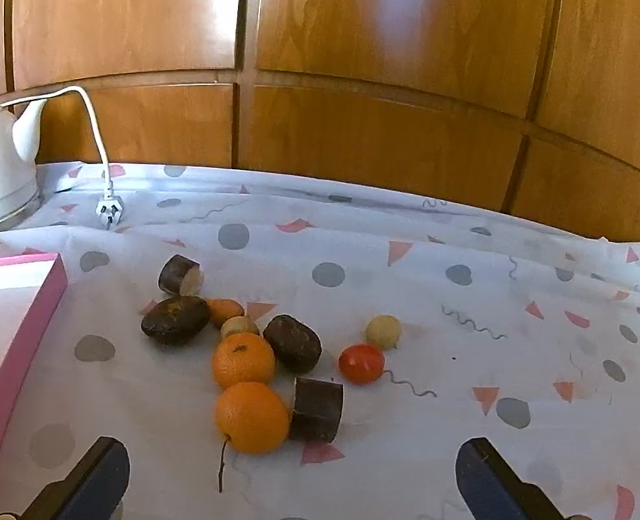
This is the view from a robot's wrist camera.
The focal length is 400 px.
(1) Estimate how far from the lens the spot at column 288, row 347 is.
Solution: 25 centimetres
(2) Estimate how far from the lens the spot at column 476, row 319 is.
Solution: 35 centimetres
(3) Estimate how far from the lens the spot at column 528, row 248 is.
Solution: 49 centimetres
(4) Estimate how far from the lens the spot at column 59, row 217 is.
Solution: 41 centimetres
(5) Estimate how far from the lens the spot at column 238, row 402 is.
Solution: 19 centimetres
(6) Estimate how far from the lens the spot at column 80, row 319 is.
Solution: 26 centimetres
(7) please estimate depth for the spot at column 469, row 100
Solution: 47 centimetres
